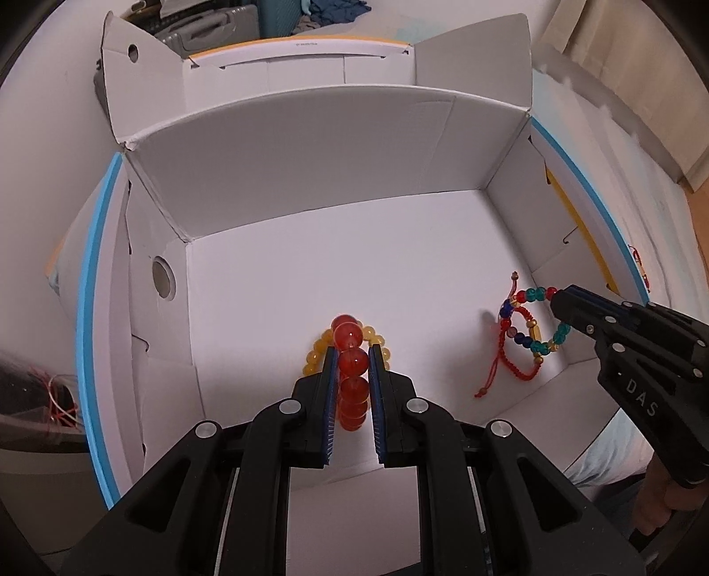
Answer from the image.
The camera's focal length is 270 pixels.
Q: What distance is there between the open white cardboard box @ (336, 186) and point (537, 199)?
a. 11.4 cm b. 19.5 cm c. 6.7 cm
A: b
Q: Give me the range from the camera to the open white cardboard box @ (336, 186).
a. 105.5 cm b. 228.5 cm c. 22.5 cm d. 48.7 cm
A: c
Q: Who's closer to the camera, point (537, 199) or point (463, 117)?
a. point (463, 117) b. point (537, 199)
A: a
